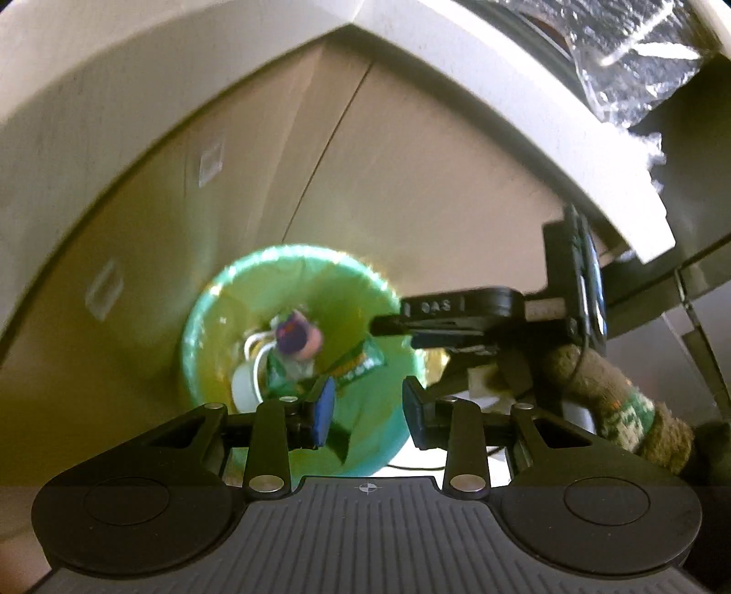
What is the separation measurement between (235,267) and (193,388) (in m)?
0.147

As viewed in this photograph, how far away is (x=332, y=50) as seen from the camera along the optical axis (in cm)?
24.6

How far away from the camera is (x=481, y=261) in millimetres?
437

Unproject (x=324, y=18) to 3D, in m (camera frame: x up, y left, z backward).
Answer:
(0.201, 0.030, -0.178)

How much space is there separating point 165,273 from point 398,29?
10.82 inches

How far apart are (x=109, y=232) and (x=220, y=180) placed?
5.52 inches

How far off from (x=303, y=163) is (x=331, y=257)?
0.415ft

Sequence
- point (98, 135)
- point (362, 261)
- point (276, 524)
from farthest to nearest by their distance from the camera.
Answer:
point (362, 261) → point (98, 135) → point (276, 524)

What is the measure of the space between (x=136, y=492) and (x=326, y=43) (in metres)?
0.330

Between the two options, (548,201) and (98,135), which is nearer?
(98,135)

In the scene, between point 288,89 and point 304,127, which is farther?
point 304,127

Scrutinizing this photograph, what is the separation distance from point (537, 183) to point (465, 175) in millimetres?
79

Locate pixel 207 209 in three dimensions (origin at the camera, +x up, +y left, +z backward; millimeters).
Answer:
(80, 136, -260)

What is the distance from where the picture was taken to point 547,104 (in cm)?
23.0

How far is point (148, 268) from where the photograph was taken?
19.9 centimetres

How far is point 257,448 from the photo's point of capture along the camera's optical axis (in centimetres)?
7.5

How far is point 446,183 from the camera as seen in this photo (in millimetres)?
352

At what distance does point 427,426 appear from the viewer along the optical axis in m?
0.108

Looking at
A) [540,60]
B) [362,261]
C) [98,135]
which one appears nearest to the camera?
[98,135]

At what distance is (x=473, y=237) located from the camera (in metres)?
0.407

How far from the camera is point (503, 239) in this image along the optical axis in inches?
15.54

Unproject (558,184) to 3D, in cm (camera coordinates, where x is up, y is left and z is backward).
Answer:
(12.5, -20.2, -30.3)

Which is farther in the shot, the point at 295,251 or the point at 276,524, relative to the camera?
the point at 295,251
